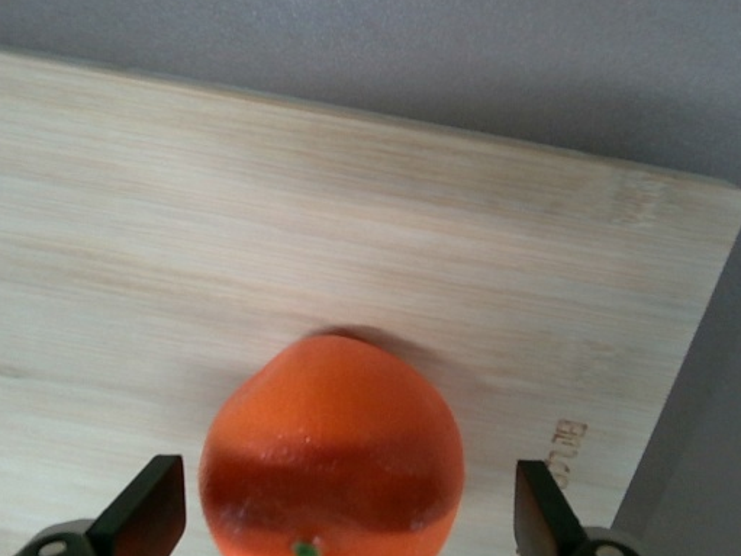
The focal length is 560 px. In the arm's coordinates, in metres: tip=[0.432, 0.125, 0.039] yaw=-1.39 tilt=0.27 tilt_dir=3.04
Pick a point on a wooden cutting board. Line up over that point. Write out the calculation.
Wooden cutting board: pixel (131, 235)
Spot straight below the gripper: (350, 490)
Offset right in the image: about -0.071 m
Offset up in the image: about 0.069 m
Image right, in the arm's axes = (cos(yaw), sin(yaw)) = (cos(-1.39), sin(-1.39)) = (0.180, -0.984)
Image up, in the arm's axes = (-sin(yaw), cos(yaw)) = (0.984, 0.180)
Move = offset right * image right + offset up * image up = -0.071 * (0.180, -0.984) + 0.069 * (0.984, 0.180) = (0.055, 0.082) m
Goal = tip + move = (0.432, 0.125) + (0.055, 0.082) = (0.487, 0.207) m
Distance to move = sqrt(0.055^2 + 0.082^2) = 0.099 m
Lined up already (within 0.02 m)? 0.099 >= 0.02, so no
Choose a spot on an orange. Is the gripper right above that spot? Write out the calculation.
Orange: pixel (334, 471)
Spot straight below the gripper: (350, 490)
Offset right in the image: about -0.001 m
Offset up in the image: about 0.024 m
Image right, in the arm's axes = (cos(yaw), sin(yaw)) = (cos(-1.39), sin(-1.39)) = (0.180, -0.984)
Image up, in the arm's axes = (-sin(yaw), cos(yaw)) = (0.984, 0.180)
Move = offset right * image right + offset up * image up = -0.001 * (0.180, -0.984) + 0.024 * (0.984, 0.180) = (0.023, 0.005) m
Goal = tip + move = (0.432, 0.125) + (0.023, 0.005) = (0.455, 0.130) m
Distance to move = sqrt(0.023^2 + 0.005^2) = 0.024 m
Lined up (within 0.02 m)? 0.024 >= 0.02, so no
